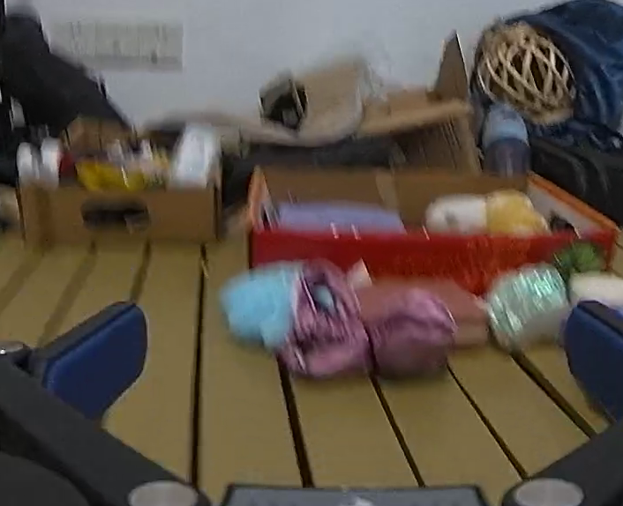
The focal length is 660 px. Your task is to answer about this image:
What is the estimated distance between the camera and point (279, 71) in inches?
48.41

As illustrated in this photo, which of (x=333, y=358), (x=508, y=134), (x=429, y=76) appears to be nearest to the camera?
(x=333, y=358)

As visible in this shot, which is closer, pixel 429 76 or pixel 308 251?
pixel 308 251

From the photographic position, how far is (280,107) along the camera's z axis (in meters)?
1.042

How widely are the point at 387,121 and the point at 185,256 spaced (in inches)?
13.99

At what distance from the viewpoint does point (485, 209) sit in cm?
69.3

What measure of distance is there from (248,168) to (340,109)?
0.607 ft

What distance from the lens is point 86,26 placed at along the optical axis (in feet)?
3.807

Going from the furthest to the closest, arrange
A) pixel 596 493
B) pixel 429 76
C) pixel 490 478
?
pixel 429 76 → pixel 490 478 → pixel 596 493

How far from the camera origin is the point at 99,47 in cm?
117.6

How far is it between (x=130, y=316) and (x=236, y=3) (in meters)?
1.152

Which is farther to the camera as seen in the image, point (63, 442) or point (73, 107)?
point (73, 107)

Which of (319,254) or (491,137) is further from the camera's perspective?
(491,137)

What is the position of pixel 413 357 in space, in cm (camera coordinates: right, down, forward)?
(6.5, 6.8, 42.0)

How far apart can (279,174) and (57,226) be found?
0.836ft

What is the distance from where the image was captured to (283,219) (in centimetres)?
69.2

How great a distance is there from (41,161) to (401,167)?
0.494 meters

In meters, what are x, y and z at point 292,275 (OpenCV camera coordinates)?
(-0.015, 0.018, 0.515)

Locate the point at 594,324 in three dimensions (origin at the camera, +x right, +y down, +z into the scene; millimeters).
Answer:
(57, 16, 126)

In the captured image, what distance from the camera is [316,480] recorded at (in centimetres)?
33.6

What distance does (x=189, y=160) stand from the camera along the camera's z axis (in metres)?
0.685

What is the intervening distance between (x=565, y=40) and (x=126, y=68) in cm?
83.1

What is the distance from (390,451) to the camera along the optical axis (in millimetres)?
362
